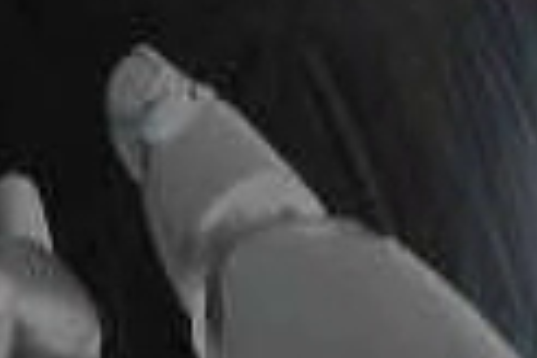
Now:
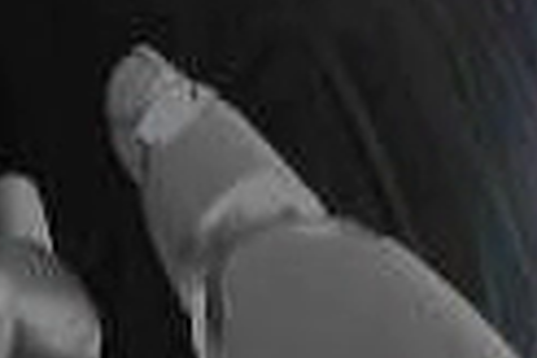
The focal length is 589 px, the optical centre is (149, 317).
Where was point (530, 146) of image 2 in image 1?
[517, 162]
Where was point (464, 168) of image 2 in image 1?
[451, 181]
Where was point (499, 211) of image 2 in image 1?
[485, 226]
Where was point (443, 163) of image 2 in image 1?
[429, 176]
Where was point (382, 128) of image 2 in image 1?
[368, 138]
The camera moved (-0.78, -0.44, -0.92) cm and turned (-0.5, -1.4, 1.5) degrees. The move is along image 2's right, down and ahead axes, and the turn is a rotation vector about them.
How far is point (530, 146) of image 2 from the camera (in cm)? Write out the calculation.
Same point in image 1: (517, 162)
Lens distortion: too large to triangulate
Depth ≈ 162.6 cm
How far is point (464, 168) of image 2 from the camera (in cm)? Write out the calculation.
Same point in image 1: (451, 181)
Lens distortion: too large to triangulate
Depth ≈ 130.7 cm
